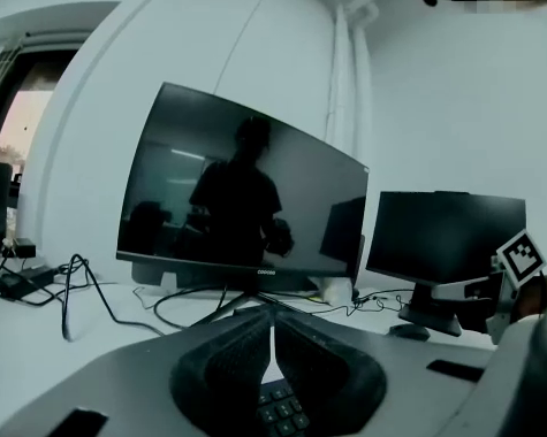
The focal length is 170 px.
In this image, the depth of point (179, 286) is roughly 38 centimetres.
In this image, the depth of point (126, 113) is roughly 40 centimetres.
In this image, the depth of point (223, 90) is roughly 55 centimetres.
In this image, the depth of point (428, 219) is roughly 48 centimetres.
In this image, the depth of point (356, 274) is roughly 66 centimetres.
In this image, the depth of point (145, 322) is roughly 24 centimetres.
